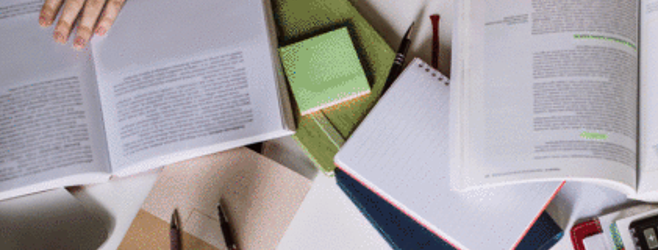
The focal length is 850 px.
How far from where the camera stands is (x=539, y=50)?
989 millimetres

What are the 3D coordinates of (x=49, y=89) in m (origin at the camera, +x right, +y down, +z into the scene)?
(-0.33, -0.04, 1.12)

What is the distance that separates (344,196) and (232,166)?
0.14 m

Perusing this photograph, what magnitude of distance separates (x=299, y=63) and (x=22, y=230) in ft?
1.25

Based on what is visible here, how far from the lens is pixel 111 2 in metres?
1.15

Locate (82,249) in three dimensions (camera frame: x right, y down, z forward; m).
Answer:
(-0.29, 0.15, 1.11)

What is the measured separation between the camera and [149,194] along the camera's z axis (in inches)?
44.2

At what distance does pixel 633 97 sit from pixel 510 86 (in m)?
0.15

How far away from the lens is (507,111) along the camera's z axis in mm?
983

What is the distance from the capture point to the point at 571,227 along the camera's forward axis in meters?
1.02

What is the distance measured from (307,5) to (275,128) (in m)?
0.18

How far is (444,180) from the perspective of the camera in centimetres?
102

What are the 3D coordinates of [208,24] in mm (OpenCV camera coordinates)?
(-142, -125, 1108)

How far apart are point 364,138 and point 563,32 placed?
0.90 ft

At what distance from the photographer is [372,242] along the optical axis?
1.06 m

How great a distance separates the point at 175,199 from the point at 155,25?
22cm

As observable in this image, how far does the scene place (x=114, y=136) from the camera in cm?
110

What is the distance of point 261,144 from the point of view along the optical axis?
112cm
